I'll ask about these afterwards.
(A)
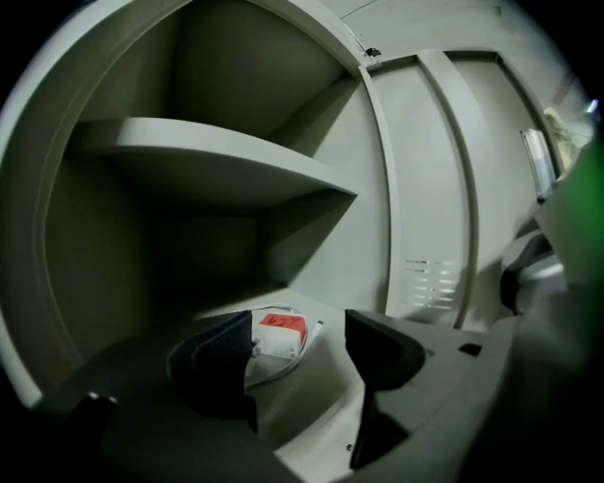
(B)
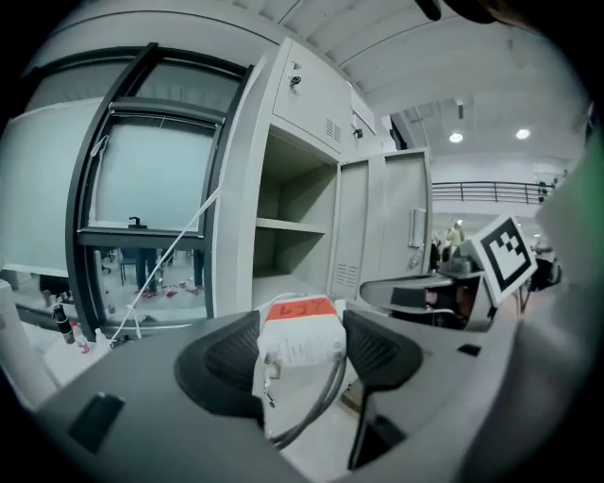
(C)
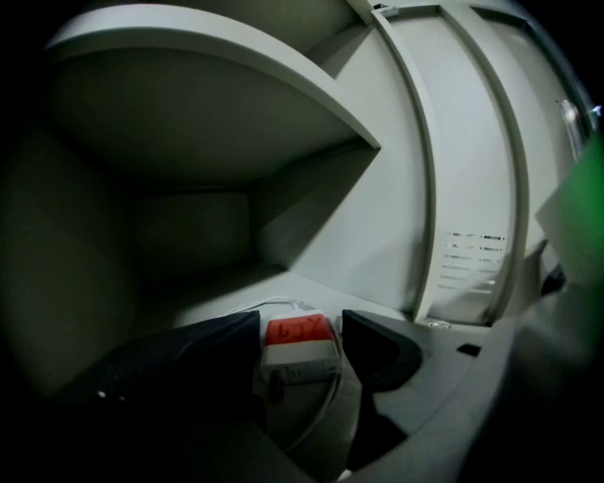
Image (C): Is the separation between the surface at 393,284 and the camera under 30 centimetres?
Yes.
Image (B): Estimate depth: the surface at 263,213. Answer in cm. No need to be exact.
70
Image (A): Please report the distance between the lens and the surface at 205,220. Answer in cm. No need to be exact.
36
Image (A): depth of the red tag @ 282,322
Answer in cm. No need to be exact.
16
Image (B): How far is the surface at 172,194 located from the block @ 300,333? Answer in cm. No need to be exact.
106
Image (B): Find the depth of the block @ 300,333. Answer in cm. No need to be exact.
8
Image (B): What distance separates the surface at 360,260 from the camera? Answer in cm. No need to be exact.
38
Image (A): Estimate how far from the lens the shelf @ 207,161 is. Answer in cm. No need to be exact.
8
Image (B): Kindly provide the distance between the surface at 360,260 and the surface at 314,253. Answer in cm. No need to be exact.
18
